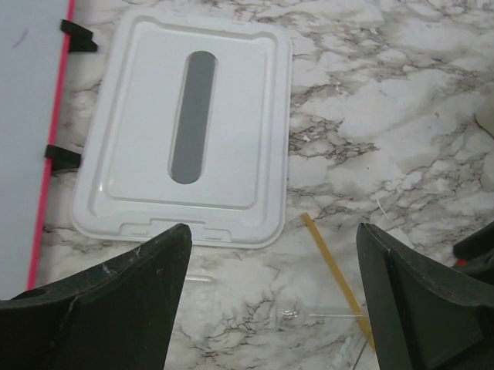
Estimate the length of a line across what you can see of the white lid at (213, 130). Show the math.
Real size ~ 21.1 cm
Opposite edges: (93, 121), (287, 136)
Size in the image = sqrt((287 - 93)**2 + (136 - 121)**2) = 195 px
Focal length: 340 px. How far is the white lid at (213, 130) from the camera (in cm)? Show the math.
Depth = focal length * real size / size in the image = 340 * 21.1 / 195 = 36.8 cm
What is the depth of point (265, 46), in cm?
42.5
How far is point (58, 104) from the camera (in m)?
0.345
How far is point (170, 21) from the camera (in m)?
0.412
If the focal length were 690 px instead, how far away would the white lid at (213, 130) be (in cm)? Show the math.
Depth = focal length * real size / size in the image = 690 * 21.1 / 195 = 74.7 cm
